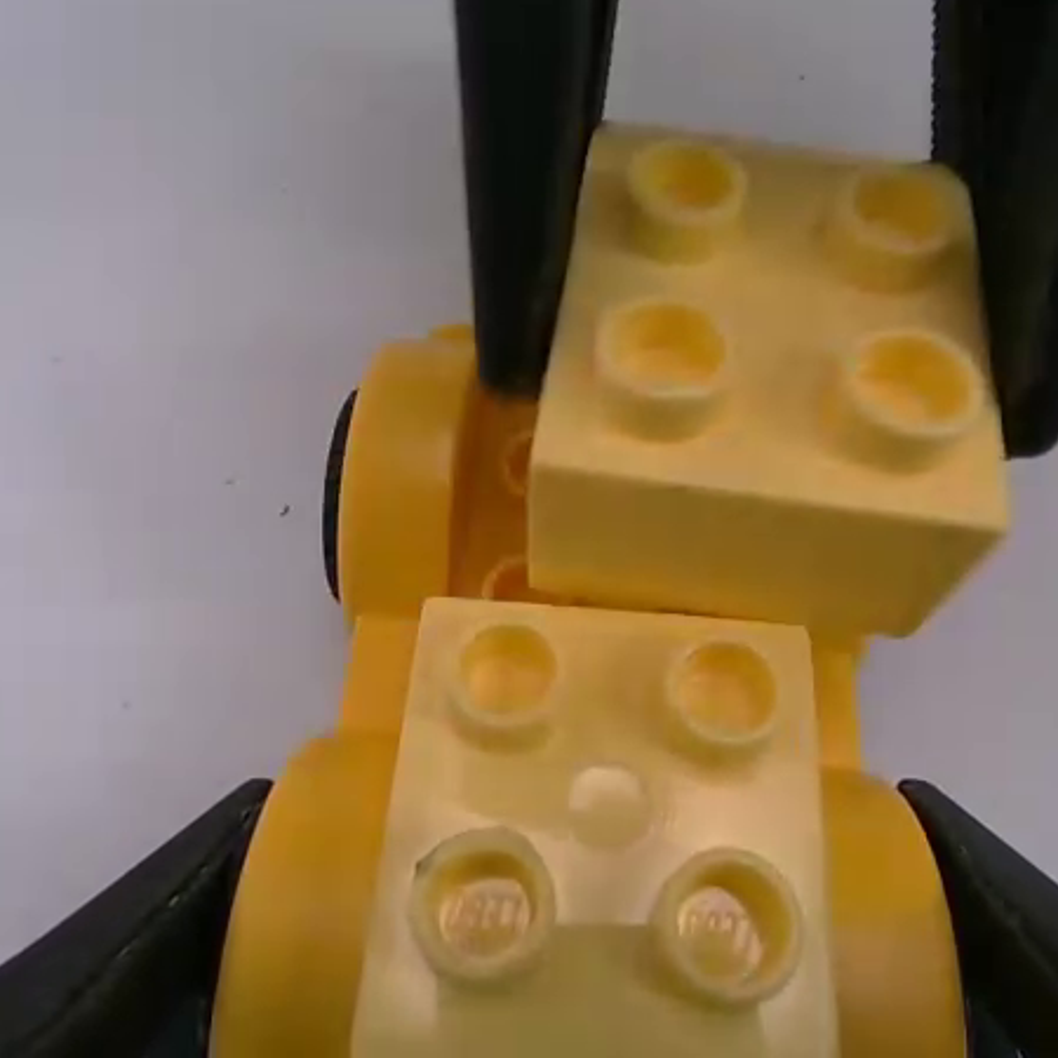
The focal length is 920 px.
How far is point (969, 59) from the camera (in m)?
0.086
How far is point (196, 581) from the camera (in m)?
0.118
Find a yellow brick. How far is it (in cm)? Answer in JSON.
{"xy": [605, 882], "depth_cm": 6.4}
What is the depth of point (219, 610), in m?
0.116
